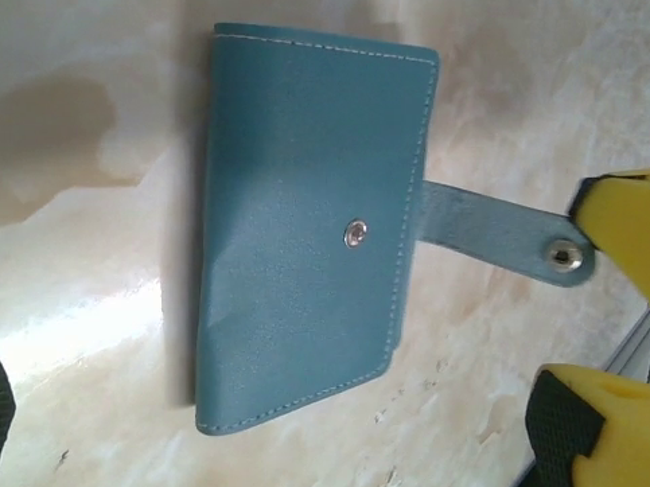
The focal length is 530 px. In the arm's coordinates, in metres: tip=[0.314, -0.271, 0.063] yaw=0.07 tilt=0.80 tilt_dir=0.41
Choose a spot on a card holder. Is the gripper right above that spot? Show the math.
Card holder: at (312, 230)
Going straight down, the gripper lands at: (129, 306)
Error right in the image: about 0.044 m
Error up in the image: about 0.014 m
Image right, in the arm's axes = (cos(yaw), sin(yaw)) = (cos(0.07), sin(0.07)) = (0.998, 0.070)
Image up, in the arm's axes = (-sin(yaw), cos(yaw)) = (-0.070, 0.998)
Move = error right * image right + error up * image up = 0.044 * (0.998, 0.070) + 0.014 * (-0.070, 0.998) = (0.043, 0.017) m
Target = tip + move = (0.314, -0.271) + (0.043, 0.017) = (0.357, -0.254) m
Length of the move = sqrt(0.043^2 + 0.017^2) = 0.046 m
Lined up (within 0.02 m)? 0.046 >= 0.02, so no
